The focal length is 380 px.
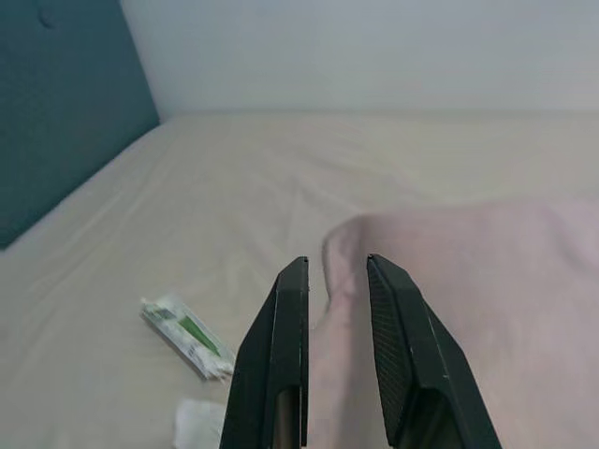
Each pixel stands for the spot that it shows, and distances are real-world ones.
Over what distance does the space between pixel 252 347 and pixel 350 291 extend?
0.34m

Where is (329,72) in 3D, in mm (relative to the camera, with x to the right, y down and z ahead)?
(63, -329, 836)

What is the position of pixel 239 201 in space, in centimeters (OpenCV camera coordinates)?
(-9.8, -3.2, 60.3)

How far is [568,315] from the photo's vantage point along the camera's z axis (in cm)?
20.8

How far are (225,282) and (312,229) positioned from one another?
5.67 inches

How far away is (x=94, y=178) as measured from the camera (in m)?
0.69

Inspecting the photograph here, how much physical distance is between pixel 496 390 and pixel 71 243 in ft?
1.77

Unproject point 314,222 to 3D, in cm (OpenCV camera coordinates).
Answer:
(2.0, 0.1, 54.5)

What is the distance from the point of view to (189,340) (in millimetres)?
363

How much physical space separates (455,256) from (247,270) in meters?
0.26

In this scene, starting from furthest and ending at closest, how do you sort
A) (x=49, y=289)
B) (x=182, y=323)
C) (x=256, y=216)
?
(x=256, y=216) → (x=49, y=289) → (x=182, y=323)

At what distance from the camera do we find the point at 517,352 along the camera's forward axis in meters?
0.20

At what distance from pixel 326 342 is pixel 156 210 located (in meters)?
0.37

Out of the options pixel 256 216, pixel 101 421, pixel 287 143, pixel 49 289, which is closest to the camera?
pixel 101 421

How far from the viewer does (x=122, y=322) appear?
0.41 metres

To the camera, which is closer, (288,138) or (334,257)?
(334,257)

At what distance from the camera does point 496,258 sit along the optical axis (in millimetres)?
258

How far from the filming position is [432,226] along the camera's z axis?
1.086 ft

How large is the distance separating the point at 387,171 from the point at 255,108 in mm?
395

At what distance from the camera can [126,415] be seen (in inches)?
12.71

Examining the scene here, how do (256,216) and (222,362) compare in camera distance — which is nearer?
(222,362)

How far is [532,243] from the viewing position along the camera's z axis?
26.1 cm

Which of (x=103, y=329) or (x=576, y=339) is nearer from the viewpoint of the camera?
(x=576, y=339)
